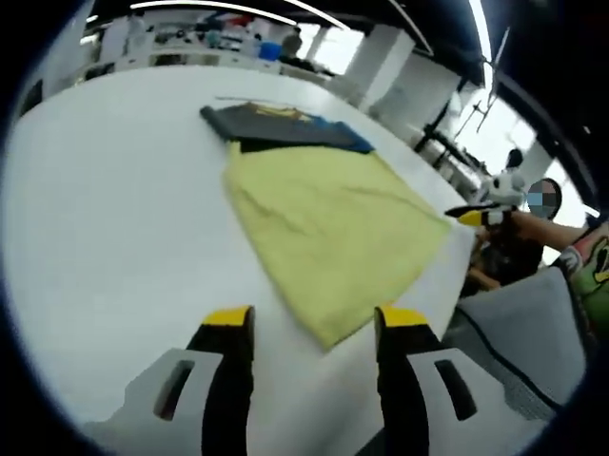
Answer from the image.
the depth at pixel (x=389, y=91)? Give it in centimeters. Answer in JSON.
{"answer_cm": 386.0}
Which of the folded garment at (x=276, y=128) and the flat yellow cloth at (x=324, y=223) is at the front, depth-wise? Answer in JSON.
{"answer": "flat yellow cloth"}
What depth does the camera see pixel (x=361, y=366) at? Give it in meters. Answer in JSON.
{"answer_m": 0.118}
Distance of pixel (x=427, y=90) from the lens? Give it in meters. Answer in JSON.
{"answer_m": 3.275}
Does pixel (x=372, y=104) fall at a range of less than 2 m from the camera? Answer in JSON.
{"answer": false}
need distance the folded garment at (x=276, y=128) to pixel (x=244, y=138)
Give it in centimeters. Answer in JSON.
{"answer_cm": 9.1}
